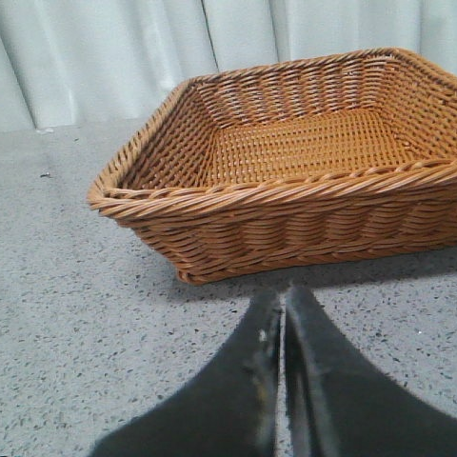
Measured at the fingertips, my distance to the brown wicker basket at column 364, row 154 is 0.29 metres.
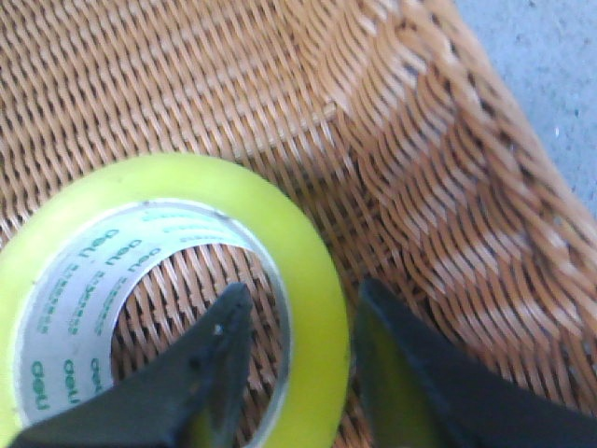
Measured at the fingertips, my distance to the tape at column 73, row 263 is 0.08 metres.
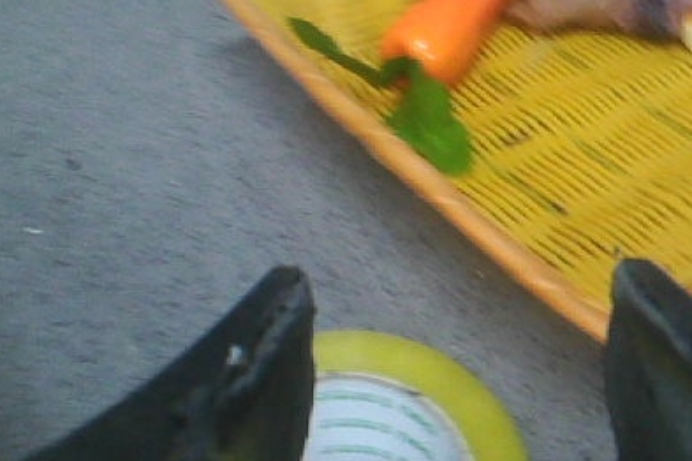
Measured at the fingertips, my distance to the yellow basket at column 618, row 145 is 0.30 metres.
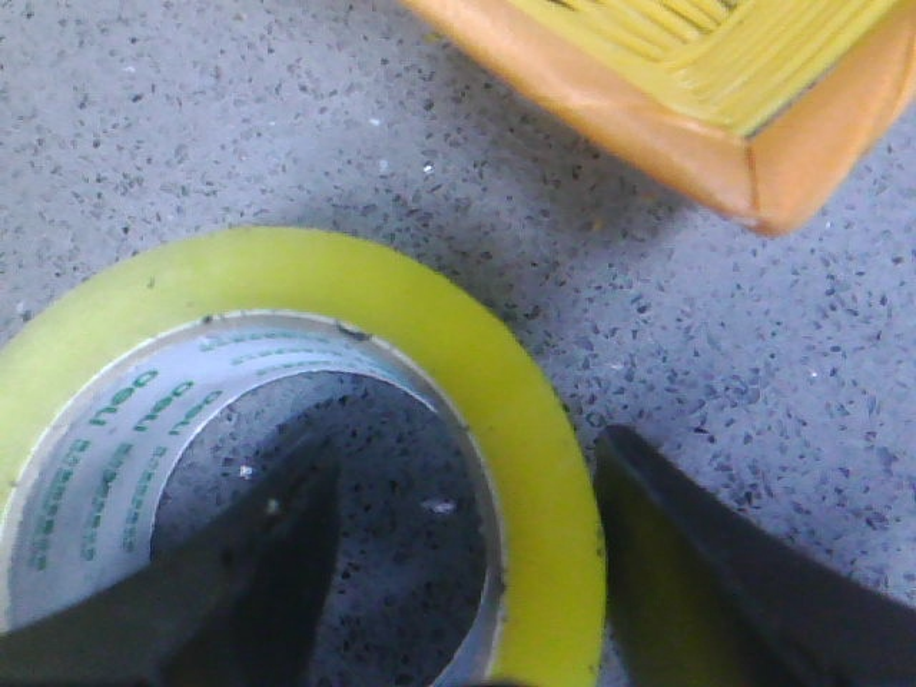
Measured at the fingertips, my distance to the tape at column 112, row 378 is 0.06 metres.
